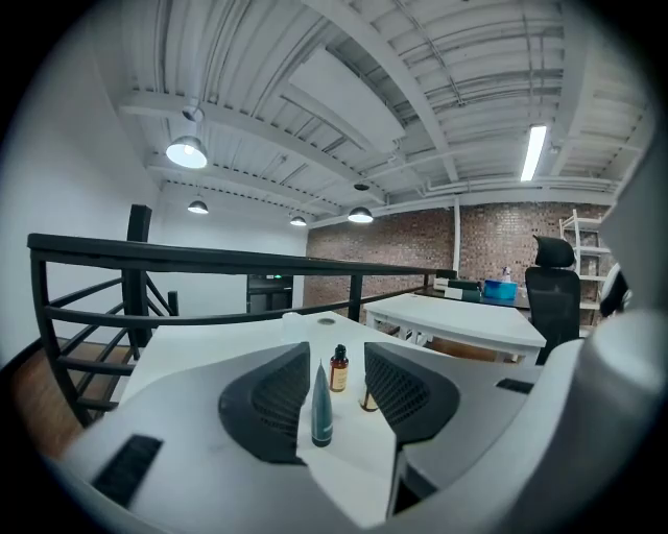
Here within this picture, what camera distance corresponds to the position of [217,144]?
85.22 inches

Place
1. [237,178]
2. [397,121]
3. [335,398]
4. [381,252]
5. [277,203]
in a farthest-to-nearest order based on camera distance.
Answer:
[277,203] > [381,252] > [237,178] > [397,121] > [335,398]

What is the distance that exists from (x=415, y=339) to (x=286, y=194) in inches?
173.82

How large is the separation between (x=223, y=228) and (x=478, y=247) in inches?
273.15

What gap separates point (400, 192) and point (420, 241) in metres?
1.506

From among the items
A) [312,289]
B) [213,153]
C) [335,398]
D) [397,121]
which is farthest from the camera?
[312,289]

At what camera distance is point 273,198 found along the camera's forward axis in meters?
5.136

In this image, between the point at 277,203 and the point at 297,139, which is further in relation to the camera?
the point at 277,203

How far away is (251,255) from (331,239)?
5.488 m

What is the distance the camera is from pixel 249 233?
5126mm

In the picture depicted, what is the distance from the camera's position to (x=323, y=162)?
2612 millimetres

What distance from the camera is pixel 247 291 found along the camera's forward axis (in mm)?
5321

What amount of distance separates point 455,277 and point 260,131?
317.2cm

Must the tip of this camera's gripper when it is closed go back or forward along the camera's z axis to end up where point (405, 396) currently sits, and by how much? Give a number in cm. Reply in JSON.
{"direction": "back", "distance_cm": 4.9}

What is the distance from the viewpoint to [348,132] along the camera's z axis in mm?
1763

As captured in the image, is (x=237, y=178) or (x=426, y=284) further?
(x=237, y=178)

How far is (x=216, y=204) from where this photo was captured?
4.280 meters

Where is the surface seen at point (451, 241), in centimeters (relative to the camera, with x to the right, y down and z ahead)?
(250.6, -45.5, 303.6)

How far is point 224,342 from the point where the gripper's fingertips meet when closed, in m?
0.369

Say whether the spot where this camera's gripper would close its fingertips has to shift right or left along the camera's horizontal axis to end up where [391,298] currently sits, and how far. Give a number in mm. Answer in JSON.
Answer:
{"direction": "right", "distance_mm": 357}

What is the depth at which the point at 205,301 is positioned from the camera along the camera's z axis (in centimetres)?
409.9

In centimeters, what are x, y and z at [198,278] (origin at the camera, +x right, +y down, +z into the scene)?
(-430.9, 52.8, 398.0)

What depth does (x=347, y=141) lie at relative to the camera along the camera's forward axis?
232.0cm

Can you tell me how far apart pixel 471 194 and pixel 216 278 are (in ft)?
23.781

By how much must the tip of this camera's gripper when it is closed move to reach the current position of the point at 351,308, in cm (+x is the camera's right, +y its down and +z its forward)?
(7.3, 22.0, 80.0)

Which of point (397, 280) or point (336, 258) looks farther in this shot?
point (336, 258)

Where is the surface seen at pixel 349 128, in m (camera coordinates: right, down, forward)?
(0.154, -1.782, 1.739)
